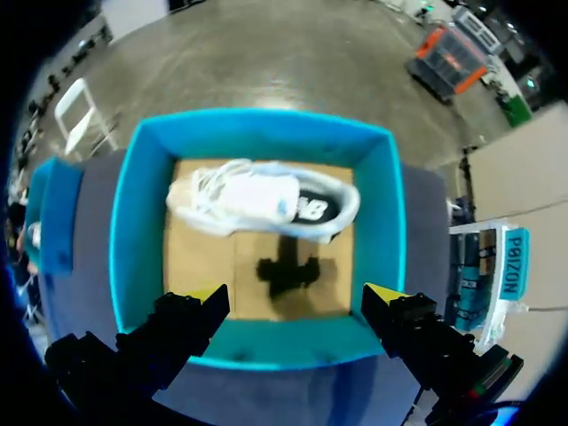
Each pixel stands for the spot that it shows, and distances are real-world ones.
What is the Euclidean distance between the spot at (x=263, y=185) and the spot at (x=161, y=212)? 20.5 centimetres
what is distance of the spot at (x=194, y=186) to the camera 21.7 centimetres
I need to know: is the spot at (x=393, y=283) over 8.5 centimetres from the camera? yes
depth from camera for the spot at (x=263, y=185) 23.8 centimetres
Depth of the spot at (x=161, y=212) from the viewer? 27.2 centimetres
How far away does the spot at (x=227, y=283) sit from the point where this was shot? 28.9 centimetres
Give me the range from the camera to the spot at (x=414, y=150). 139.3 centimetres
